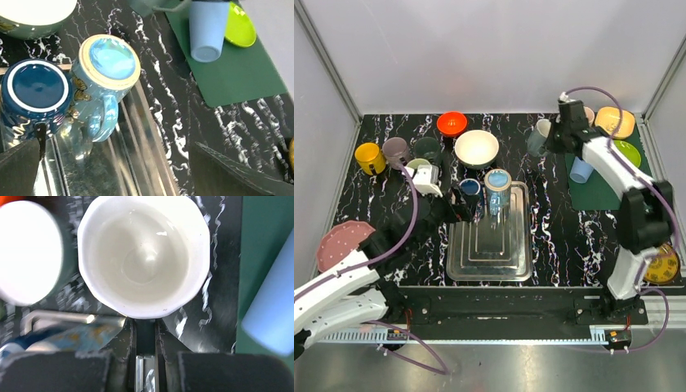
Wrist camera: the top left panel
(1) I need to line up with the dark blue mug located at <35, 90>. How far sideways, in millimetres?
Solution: left by 96 millimetres
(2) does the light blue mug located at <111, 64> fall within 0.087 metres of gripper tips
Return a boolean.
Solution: false
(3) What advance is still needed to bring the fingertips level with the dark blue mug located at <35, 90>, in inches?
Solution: about 5.3 inches
